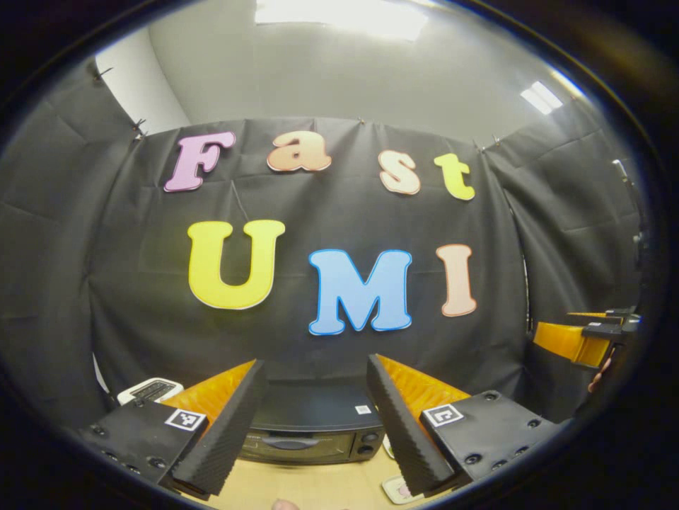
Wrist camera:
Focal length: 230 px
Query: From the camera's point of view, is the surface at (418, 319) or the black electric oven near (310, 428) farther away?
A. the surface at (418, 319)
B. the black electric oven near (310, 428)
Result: A. the surface at (418, 319)
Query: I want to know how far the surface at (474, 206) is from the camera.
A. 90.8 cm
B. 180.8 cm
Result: A. 90.8 cm
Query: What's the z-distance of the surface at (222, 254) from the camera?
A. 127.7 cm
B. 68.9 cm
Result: B. 68.9 cm
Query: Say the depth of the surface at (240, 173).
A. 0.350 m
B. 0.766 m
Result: B. 0.766 m
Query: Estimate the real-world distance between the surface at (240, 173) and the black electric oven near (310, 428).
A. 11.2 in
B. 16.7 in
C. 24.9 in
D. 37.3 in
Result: D. 37.3 in
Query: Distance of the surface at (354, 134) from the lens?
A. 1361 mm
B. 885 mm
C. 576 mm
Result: B. 885 mm
